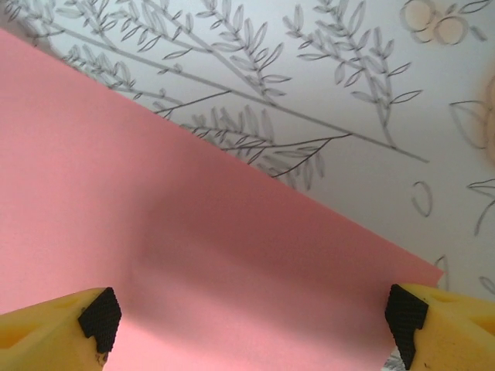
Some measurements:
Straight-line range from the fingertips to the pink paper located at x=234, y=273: 11 millimeters.
